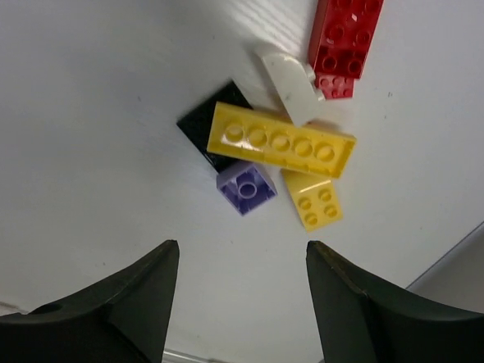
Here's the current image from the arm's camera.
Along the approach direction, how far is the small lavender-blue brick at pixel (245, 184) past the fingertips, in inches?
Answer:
Approximately 3.1 in
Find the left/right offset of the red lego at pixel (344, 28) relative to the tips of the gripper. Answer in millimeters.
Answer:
Right: 58 mm
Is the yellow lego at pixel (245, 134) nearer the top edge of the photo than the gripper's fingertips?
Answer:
Yes
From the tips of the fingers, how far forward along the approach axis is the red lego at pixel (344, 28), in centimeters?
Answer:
Approximately 10.7 cm
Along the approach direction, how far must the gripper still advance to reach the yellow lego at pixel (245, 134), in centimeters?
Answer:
Approximately 8.7 cm
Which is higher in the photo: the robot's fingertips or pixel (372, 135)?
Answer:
Pixel (372, 135)
